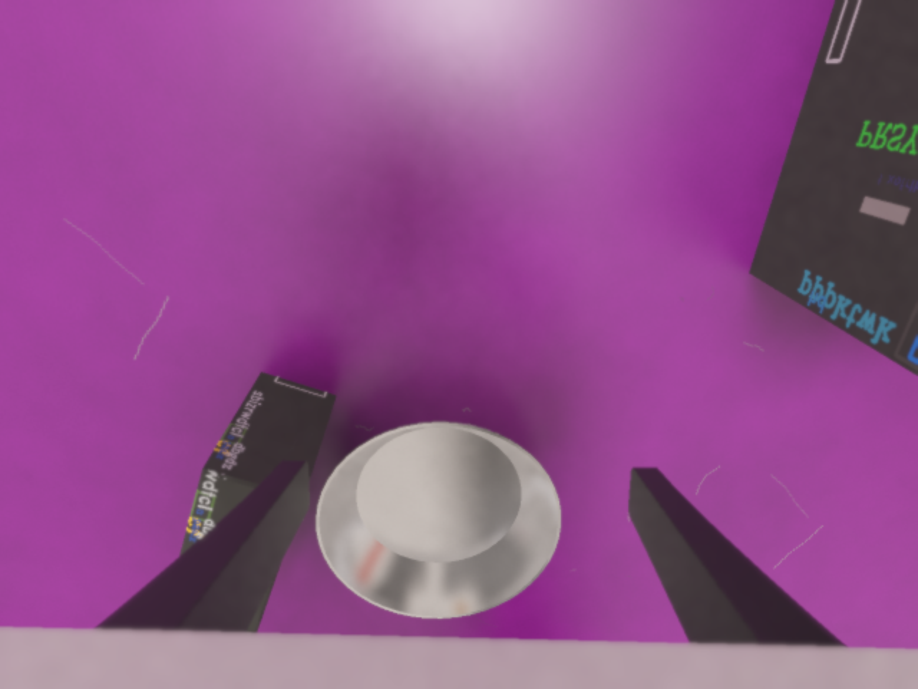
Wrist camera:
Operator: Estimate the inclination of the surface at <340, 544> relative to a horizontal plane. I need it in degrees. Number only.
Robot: 57
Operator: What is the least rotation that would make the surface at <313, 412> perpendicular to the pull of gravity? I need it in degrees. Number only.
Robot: 90
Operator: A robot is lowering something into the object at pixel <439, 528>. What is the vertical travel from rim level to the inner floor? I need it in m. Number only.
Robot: 0.016
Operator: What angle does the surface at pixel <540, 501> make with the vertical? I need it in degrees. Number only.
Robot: 34
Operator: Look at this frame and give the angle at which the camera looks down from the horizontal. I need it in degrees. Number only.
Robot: 66
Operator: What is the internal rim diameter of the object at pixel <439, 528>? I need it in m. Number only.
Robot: 0.083
